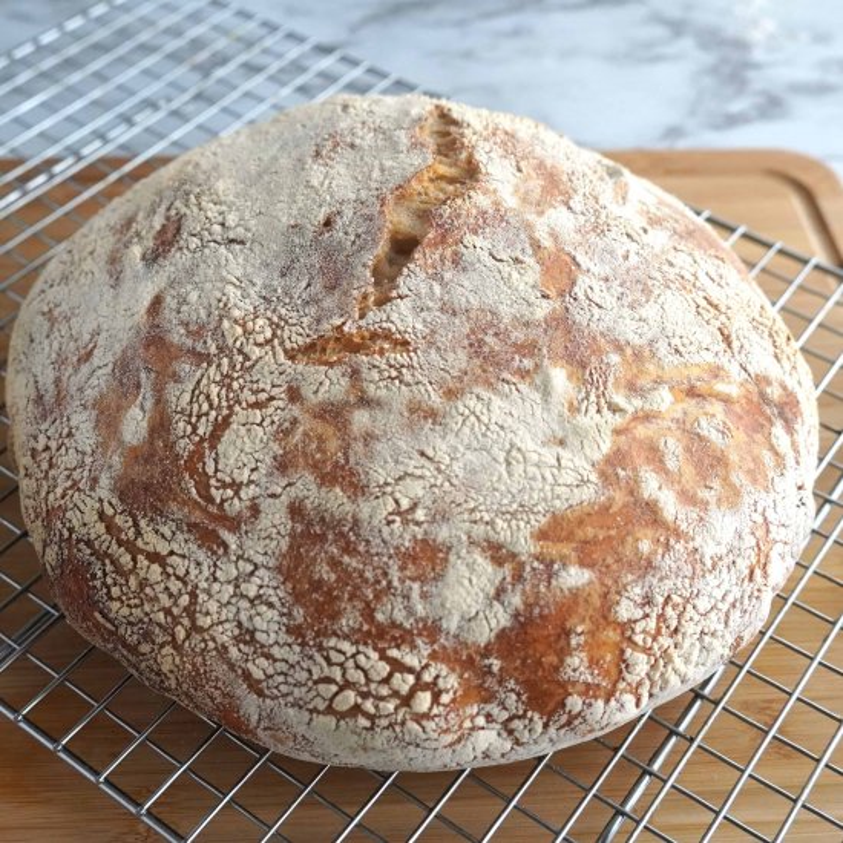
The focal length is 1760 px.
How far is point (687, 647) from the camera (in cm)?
50.2
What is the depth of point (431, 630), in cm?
48.6
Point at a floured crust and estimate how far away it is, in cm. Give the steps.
Pixel: (406, 434)
Endpoints: (8, 391), (811, 477)
Size in pixels = sqrt((811 - 8)^2 + (477 - 391)^2) = 808 px
Actual size ≈ 23.5 cm
Depth = focal length * actual size / size in pixels = 1760 * 23.5 / 808 = 51.2 cm
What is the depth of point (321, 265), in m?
0.533
